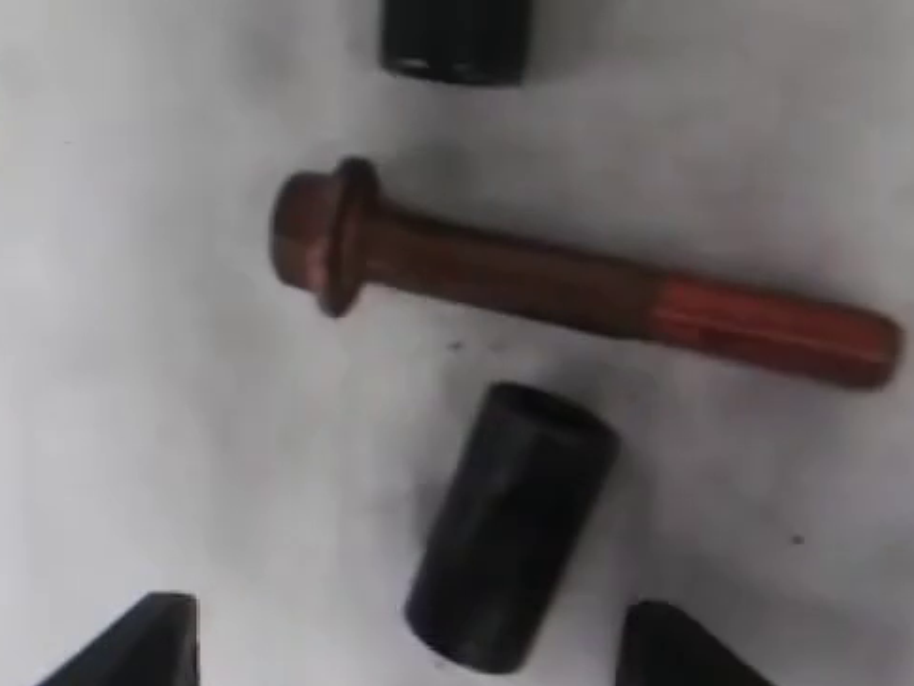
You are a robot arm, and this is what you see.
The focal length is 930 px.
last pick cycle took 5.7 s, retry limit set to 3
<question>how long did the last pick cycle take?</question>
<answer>5.7 s</answer>
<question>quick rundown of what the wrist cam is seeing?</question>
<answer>A reddish-brown flanged bolt lies across a pale grey surface, with a black cylindrical sleeve below it. Another black cylinder is partly cut off at the top edge. Two dark gripper fingertips show at the bottom corners, and the image is a bit blurry.</answer>
<question>Estimate how far from the lens the black sleeve at 510,528 is.</question>
<answer>I'd estimate 11.1 cm.</answer>
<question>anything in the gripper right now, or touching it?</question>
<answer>No, the gripper fingers are apart and aren't holding or touching any of the parts.</answer>
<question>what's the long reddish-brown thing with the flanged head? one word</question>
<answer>Bolt</answer>
<question>I'm about to grab the black sleeve at 510,528. How wide is it?</question>
<answer>Somewhere near 1.7 cm.</answer>
